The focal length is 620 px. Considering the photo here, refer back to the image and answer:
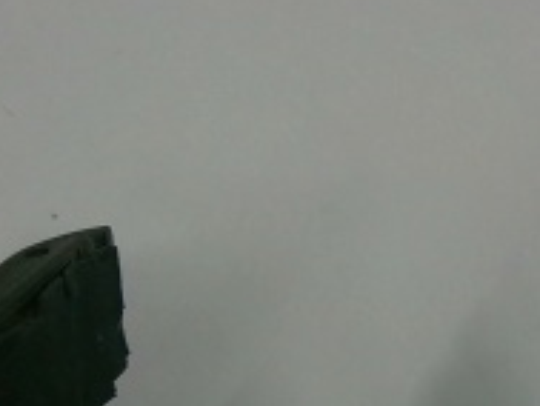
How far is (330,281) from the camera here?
15.4cm

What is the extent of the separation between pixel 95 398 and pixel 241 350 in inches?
2.23

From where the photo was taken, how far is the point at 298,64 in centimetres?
20.8

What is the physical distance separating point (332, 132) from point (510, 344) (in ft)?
0.265

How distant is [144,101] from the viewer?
0.184m

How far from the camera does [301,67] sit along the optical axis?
0.207m

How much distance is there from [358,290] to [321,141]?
0.052 m

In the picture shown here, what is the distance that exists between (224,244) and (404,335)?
0.163ft

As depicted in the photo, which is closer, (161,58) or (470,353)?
(470,353)

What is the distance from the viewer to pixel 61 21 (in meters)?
0.200

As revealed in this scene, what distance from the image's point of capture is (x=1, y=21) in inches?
7.68

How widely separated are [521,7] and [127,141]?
0.187 m

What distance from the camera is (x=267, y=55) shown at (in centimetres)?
20.7

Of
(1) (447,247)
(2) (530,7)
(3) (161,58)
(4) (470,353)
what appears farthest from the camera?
(2) (530,7)

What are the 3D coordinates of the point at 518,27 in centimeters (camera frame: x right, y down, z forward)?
(10.4, -7.4, 25.2)

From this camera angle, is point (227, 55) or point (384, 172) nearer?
point (384, 172)

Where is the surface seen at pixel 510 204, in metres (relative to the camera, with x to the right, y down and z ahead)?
(0.074, 0.000, 0.183)

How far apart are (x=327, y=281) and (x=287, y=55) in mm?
88

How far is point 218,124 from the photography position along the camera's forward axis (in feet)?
0.600

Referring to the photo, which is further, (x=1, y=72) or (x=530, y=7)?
(x=530, y=7)

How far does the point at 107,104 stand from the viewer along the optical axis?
0.181 m

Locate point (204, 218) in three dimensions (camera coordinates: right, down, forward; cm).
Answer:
(-1.6, 0.4, 16.0)

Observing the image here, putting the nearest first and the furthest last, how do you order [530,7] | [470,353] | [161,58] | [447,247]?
1. [470,353]
2. [447,247]
3. [161,58]
4. [530,7]
